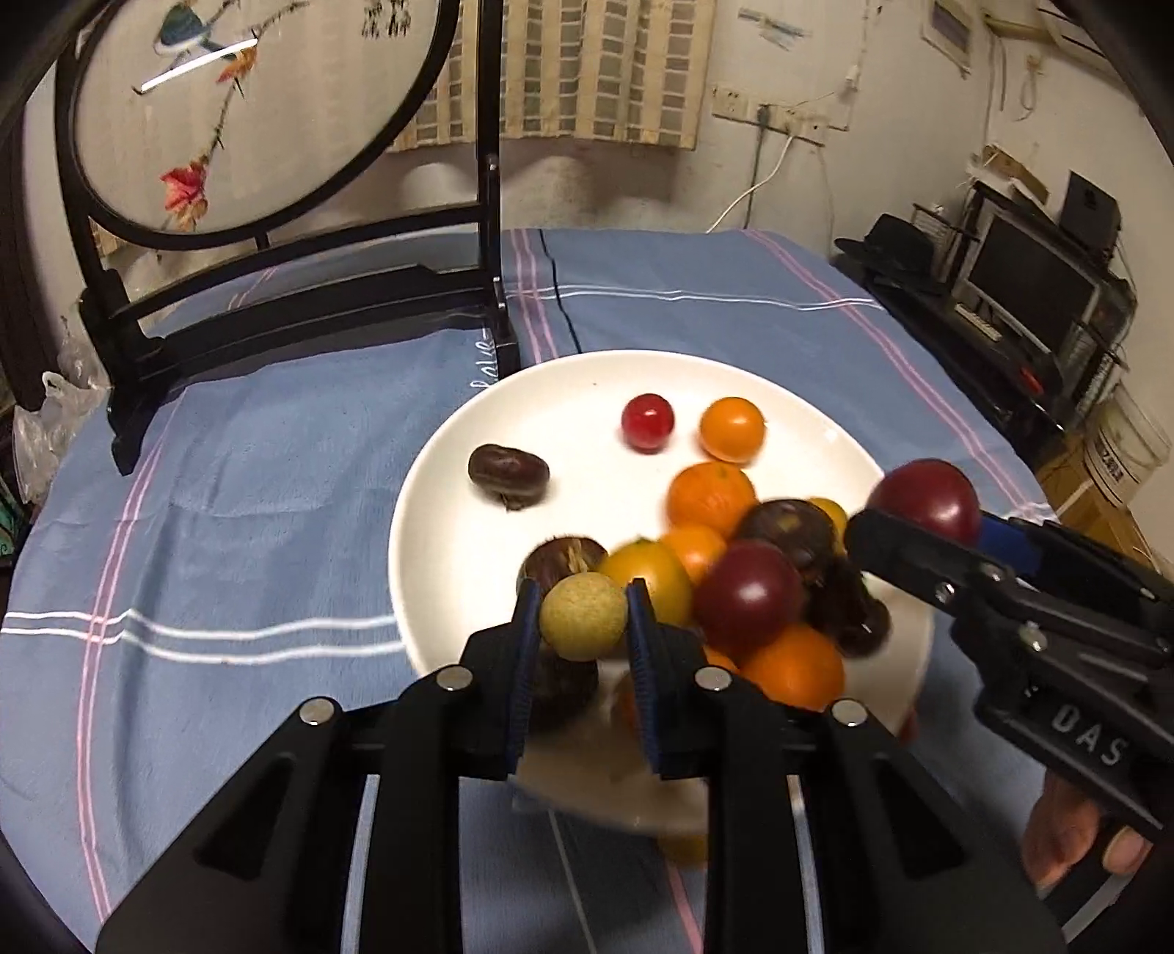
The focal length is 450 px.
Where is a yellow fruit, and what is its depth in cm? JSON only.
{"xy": [584, 615], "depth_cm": 10.7}
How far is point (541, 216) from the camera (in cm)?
88.9
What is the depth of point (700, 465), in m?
0.206
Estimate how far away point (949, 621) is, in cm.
18.8
